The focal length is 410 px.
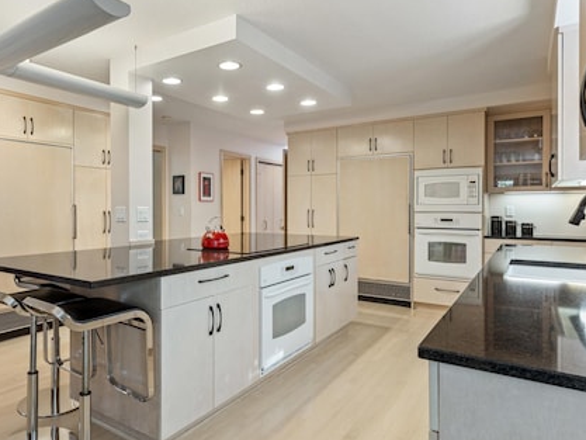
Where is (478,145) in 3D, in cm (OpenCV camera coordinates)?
(194, -80, 467)

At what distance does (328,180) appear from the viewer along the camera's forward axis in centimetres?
546

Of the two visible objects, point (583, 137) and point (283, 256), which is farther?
point (283, 256)

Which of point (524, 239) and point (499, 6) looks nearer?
point (499, 6)

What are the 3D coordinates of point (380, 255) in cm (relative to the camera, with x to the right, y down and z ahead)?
(102, 42, 517)

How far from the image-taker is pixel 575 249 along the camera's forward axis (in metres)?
2.75

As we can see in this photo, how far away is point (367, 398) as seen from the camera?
2601 millimetres

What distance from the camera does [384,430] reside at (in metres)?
2.24

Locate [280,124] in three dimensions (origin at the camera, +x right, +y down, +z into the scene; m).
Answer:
(-0.20, -1.36, 5.84)

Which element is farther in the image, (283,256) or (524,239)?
(524,239)

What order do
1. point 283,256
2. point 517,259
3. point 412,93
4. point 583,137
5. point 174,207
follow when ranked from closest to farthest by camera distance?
point 583,137, point 517,259, point 283,256, point 412,93, point 174,207

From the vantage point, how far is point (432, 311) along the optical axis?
4.84 metres

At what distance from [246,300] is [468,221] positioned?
10.4 feet

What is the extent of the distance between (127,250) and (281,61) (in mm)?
1739

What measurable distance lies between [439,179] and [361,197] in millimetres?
899

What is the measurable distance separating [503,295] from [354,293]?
8.73 ft

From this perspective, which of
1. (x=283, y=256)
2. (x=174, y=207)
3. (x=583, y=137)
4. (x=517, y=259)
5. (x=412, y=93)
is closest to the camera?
(x=583, y=137)

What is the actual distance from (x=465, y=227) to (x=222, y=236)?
3050 mm

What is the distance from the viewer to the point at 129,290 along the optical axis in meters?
1.91

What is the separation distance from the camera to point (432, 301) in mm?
4894

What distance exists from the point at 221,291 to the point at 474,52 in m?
2.78

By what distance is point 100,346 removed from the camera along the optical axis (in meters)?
2.07

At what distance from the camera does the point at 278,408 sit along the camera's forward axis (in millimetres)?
2399
